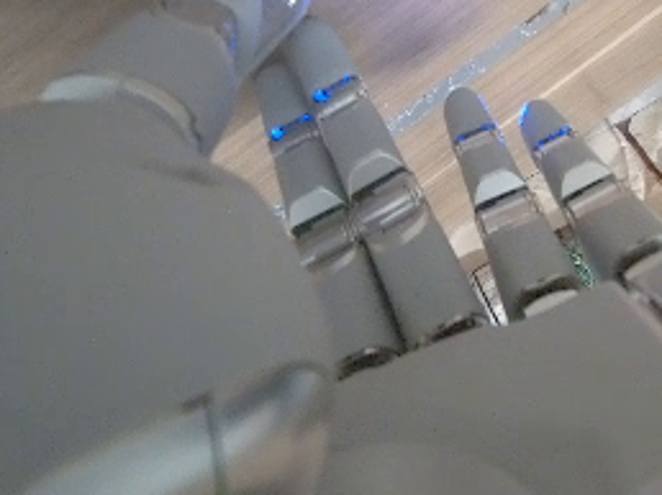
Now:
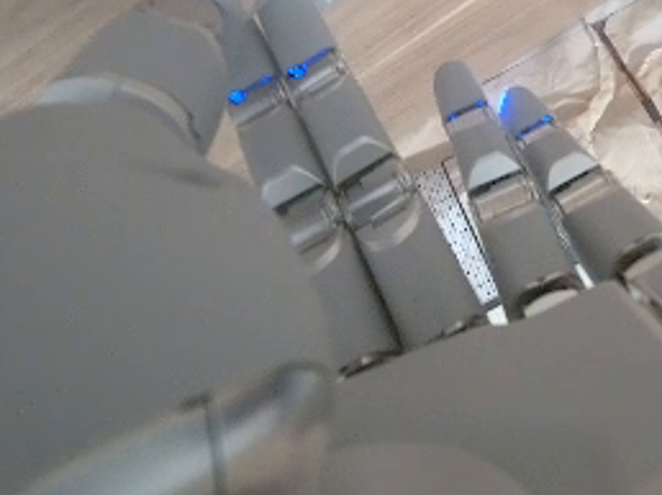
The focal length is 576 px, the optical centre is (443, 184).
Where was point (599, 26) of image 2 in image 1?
[624, 126]
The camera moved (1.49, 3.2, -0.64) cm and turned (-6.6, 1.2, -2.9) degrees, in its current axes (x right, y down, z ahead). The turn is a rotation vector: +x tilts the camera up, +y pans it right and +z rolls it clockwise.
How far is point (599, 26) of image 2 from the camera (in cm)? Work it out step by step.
Match in image 1: (624, 126)
Lens distortion: small, but non-square pixels can throw off triangulation
Estimated depth ≈ 51.4 cm
